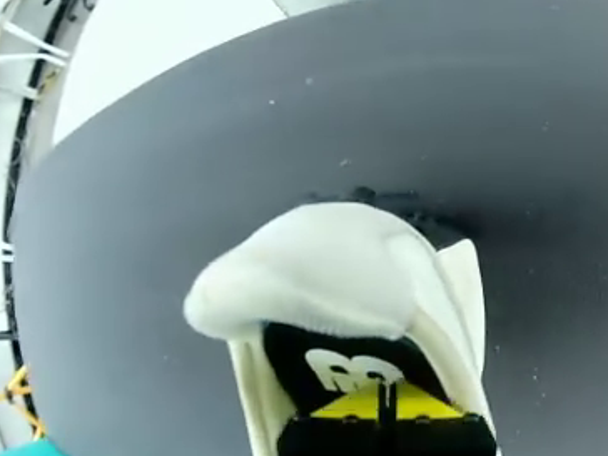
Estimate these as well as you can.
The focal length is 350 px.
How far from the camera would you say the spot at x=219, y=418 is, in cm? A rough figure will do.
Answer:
The depth is 21 centimeters.
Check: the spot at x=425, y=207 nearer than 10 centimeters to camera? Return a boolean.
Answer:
False
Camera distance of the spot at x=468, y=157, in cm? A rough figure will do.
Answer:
Roughly 16 centimeters from the viewpoint.
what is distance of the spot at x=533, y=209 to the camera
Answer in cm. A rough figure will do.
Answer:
About 14 centimeters.
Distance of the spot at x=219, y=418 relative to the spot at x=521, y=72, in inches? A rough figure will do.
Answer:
Just about 11 inches.
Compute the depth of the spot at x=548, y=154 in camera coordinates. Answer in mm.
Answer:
Around 143 millimeters.
